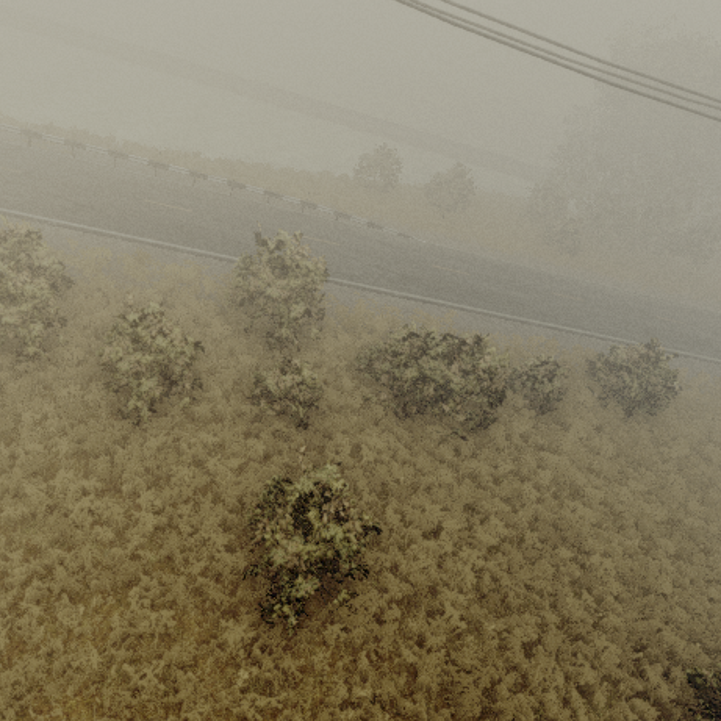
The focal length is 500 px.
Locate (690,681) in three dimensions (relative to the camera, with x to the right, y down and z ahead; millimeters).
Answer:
(7325, 7143, 11895)

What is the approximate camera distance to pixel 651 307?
107 ft

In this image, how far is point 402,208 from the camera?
33.2 metres

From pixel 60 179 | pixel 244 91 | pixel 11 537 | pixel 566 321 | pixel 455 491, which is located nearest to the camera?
pixel 11 537

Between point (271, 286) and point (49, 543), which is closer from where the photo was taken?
point (49, 543)

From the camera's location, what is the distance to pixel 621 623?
1275 cm

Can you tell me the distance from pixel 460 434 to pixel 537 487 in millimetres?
2803

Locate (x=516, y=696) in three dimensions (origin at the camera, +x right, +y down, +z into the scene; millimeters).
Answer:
(3151, 6847, 10648)

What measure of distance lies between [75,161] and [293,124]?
27260mm

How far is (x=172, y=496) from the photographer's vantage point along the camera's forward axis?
11423 millimetres

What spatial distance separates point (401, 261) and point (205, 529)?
60.1ft

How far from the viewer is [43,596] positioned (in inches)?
363

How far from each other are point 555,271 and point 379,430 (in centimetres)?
2302

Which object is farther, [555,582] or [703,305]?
[703,305]

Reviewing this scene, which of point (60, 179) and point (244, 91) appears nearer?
point (60, 179)

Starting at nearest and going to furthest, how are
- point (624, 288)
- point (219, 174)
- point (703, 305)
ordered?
1. point (219, 174)
2. point (624, 288)
3. point (703, 305)

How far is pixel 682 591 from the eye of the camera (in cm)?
1416

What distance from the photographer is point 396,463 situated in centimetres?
1463
